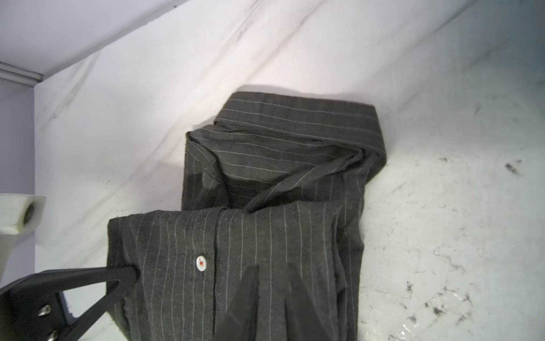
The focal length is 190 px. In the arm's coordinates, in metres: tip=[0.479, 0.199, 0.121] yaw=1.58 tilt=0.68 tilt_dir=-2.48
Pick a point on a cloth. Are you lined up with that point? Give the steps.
Cloth: pixel (286, 158)
Where the gripper would land if lowered vertically: (294, 247)
Error right in the image ≈ -0.021 m
Error up in the image ≈ 0.061 m
Image right, in the arm's axes = (cos(yaw), sin(yaw)) = (cos(1.58), sin(1.58)) = (-0.009, 1.000)
Image up, in the arm's axes = (-sin(yaw), cos(yaw)) = (-1.000, -0.009)
Move = error right · image right + error up · image up = -0.021 · (-0.009, 1.000) + 0.061 · (-1.000, -0.009) = (-0.061, -0.022) m
Target = tip + move = (0.479, 0.199) + (-0.061, -0.022) = (0.418, 0.177) m
Length of the move = √((-0.061)² + (-0.022)²) = 0.065 m
Lined up (within 0.02 m)? 0.065 ≥ 0.02, so no
